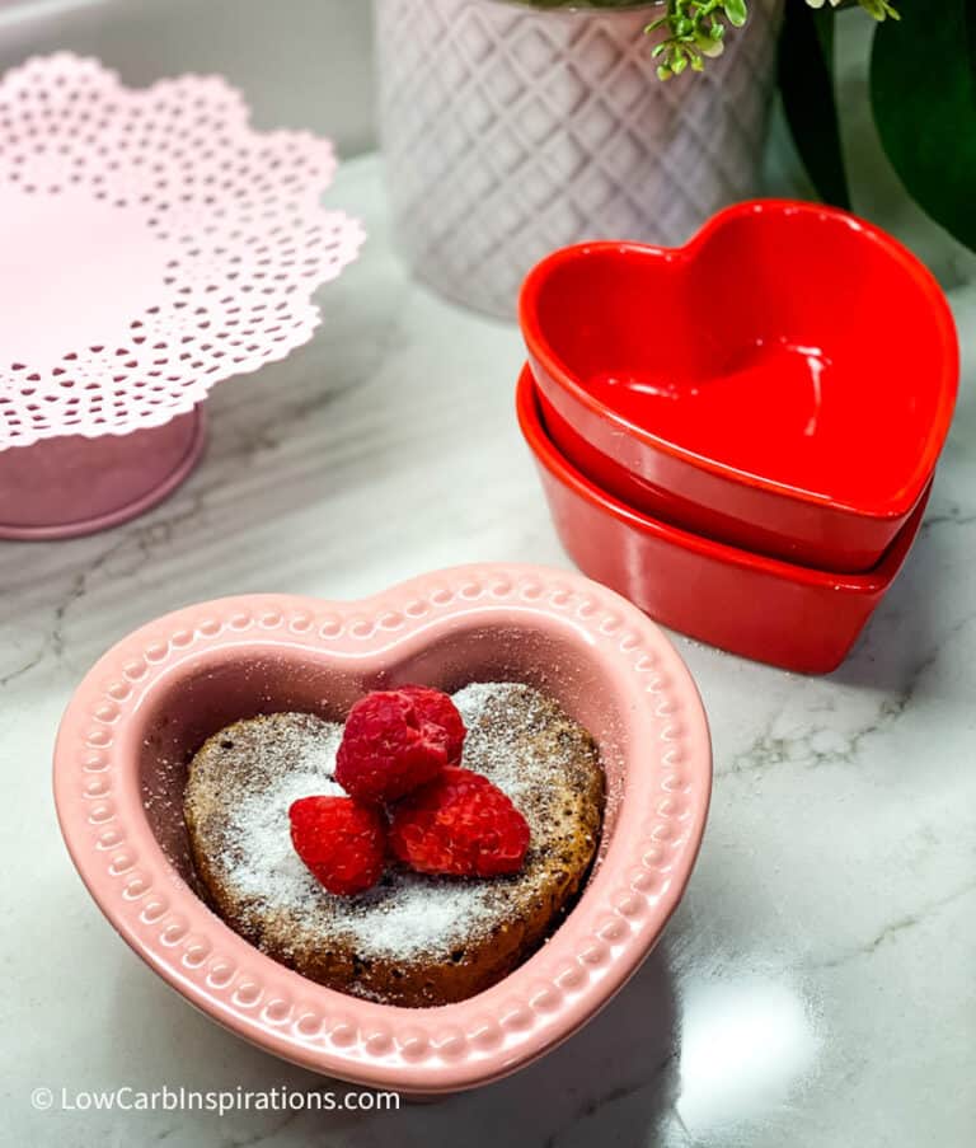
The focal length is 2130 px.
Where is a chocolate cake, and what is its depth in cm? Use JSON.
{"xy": [406, 904], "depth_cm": 39.4}
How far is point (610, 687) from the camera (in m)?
0.41
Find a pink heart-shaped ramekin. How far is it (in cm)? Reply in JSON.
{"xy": [324, 678], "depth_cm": 42.1}
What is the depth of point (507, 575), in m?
0.43
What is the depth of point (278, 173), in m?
0.52
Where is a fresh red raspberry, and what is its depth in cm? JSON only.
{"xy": [460, 828], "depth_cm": 38.9}
